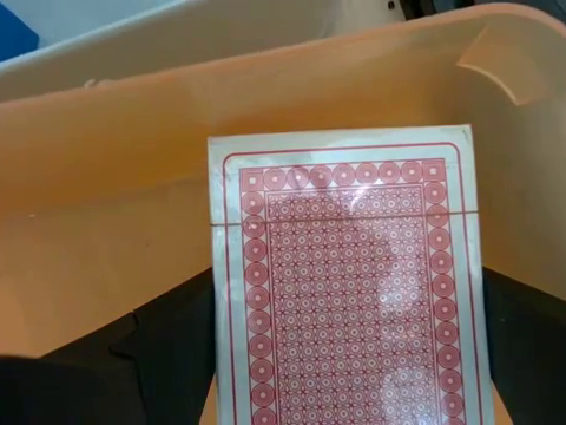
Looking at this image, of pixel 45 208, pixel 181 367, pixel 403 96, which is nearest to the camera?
pixel 181 367

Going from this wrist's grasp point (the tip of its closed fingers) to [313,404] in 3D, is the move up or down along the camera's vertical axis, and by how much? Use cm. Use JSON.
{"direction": "down", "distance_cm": 2.5}

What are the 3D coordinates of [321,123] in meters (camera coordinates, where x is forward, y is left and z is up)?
(0.107, -0.011, 0.025)

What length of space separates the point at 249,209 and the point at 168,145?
1.29 inches

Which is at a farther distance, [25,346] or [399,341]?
[25,346]

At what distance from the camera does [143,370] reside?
0.204 feet

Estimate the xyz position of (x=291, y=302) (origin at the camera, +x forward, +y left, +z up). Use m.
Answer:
(0.089, -0.002, -0.021)

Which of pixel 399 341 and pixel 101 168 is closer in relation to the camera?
pixel 399 341

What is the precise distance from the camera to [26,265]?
0.13 metres

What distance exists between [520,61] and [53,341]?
0.503 ft

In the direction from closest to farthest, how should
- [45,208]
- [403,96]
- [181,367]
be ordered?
[181,367], [403,96], [45,208]

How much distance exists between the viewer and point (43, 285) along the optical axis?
13.0 cm

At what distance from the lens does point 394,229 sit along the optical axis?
0.294 ft

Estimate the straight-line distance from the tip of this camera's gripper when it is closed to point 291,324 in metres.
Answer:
0.03

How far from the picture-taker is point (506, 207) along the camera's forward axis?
9.5 cm

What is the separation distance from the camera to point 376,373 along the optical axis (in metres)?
0.09

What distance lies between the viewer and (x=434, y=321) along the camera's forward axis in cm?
8.8

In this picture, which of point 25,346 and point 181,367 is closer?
point 181,367

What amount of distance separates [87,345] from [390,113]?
89 millimetres

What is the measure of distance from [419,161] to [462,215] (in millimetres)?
17

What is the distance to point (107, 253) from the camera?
0.427ft

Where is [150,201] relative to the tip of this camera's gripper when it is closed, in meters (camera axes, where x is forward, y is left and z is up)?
(0.023, 0.062, 0.023)

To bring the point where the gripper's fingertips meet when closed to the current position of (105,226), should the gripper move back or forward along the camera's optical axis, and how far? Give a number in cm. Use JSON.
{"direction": "forward", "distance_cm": 2.2}

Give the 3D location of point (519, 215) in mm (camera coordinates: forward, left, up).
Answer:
(91, -59, -1)

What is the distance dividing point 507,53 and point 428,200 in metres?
0.04

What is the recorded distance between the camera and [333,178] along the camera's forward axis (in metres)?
0.09
